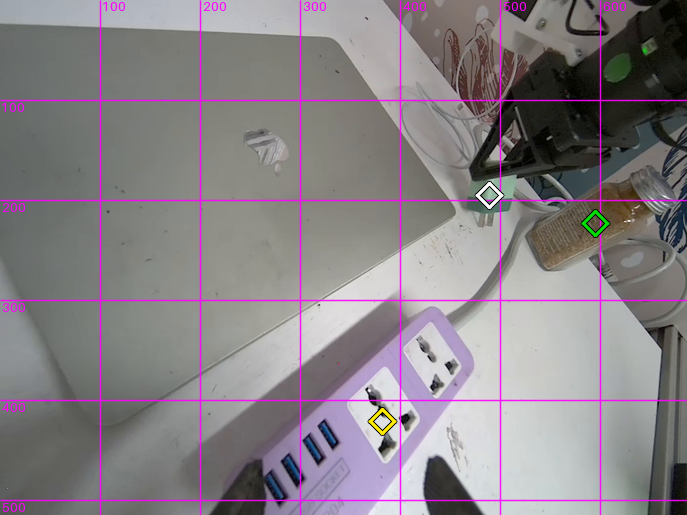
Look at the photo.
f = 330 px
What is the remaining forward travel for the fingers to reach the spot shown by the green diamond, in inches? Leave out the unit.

9.7

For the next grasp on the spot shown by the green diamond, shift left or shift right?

right

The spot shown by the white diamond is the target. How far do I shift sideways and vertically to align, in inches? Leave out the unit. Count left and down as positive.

(-5.2, -0.9)

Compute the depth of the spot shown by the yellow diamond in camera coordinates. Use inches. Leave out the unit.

6.6

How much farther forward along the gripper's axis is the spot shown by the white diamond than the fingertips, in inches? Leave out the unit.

9.2

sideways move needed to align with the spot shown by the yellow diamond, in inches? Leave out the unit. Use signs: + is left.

-0.8

